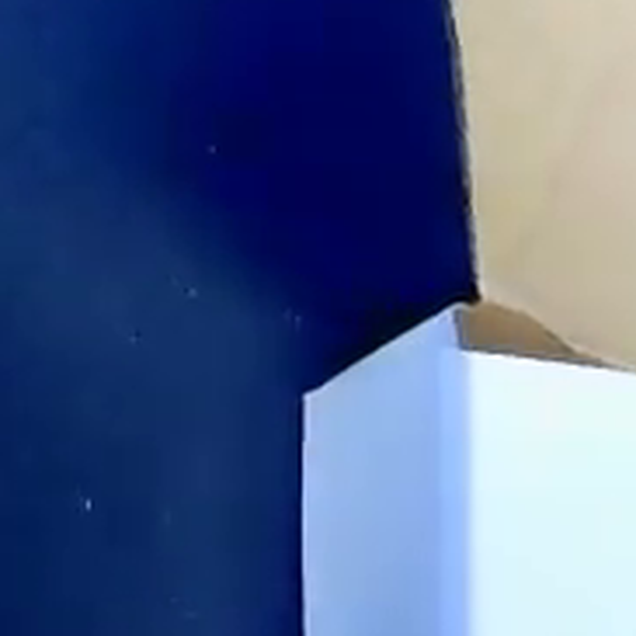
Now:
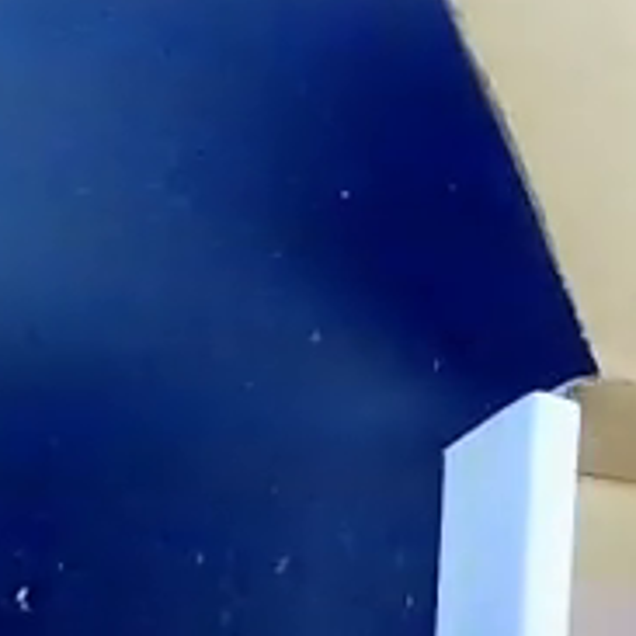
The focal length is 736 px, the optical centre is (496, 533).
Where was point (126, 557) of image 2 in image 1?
[16, 504]
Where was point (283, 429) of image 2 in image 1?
[170, 373]
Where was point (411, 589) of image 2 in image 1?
[285, 532]
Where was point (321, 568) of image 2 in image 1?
[204, 512]
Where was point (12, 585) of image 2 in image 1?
out of view
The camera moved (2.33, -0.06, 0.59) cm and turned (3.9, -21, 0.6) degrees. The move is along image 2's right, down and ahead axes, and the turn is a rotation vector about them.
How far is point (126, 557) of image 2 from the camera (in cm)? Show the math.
Match in image 1: (16, 504)
Lens distortion: too large to triangulate
Depth ≈ 9.9 cm
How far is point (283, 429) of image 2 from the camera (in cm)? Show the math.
Match in image 1: (170, 373)
Lens distortion: too large to triangulate
Depth ≈ 11.0 cm
